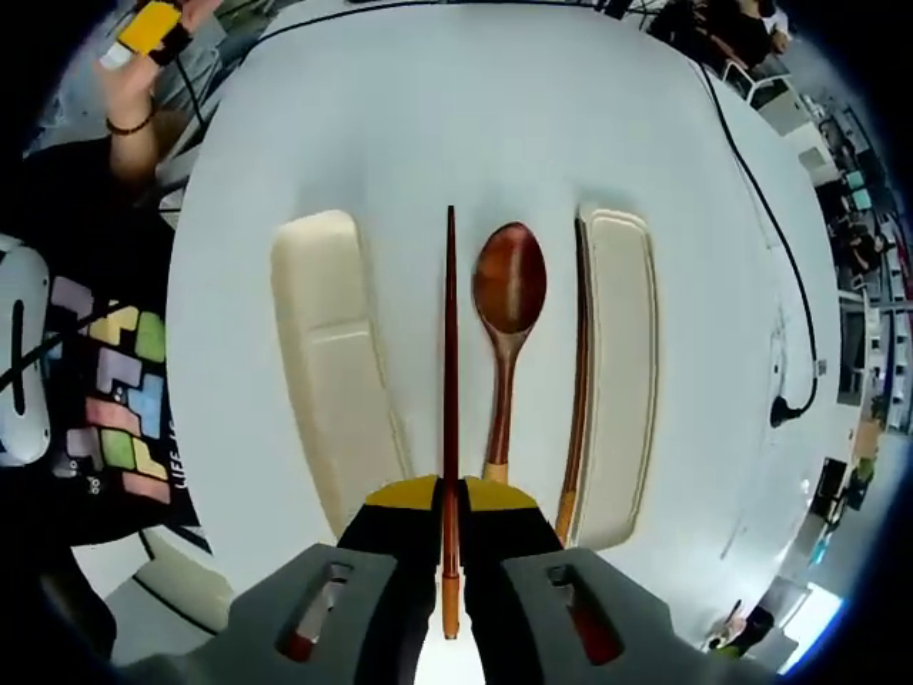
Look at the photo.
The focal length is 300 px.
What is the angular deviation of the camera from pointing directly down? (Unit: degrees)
4
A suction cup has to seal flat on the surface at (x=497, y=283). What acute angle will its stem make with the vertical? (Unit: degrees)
25
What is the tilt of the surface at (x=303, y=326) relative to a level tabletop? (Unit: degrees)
3
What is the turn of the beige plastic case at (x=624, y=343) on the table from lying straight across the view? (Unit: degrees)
89
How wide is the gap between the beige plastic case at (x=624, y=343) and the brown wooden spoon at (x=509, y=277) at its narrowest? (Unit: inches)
1.3
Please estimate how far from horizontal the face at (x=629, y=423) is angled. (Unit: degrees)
0
